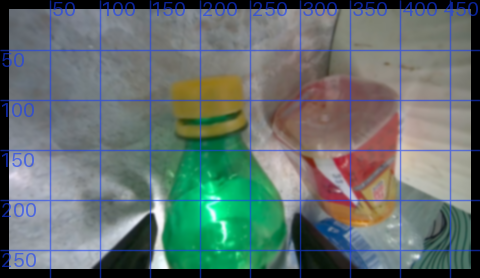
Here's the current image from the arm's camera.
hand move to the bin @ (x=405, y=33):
right by 0.105 m, up by 0.087 m, forward by 0.047 m
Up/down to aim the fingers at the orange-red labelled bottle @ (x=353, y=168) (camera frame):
up
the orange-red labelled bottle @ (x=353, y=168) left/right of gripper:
right
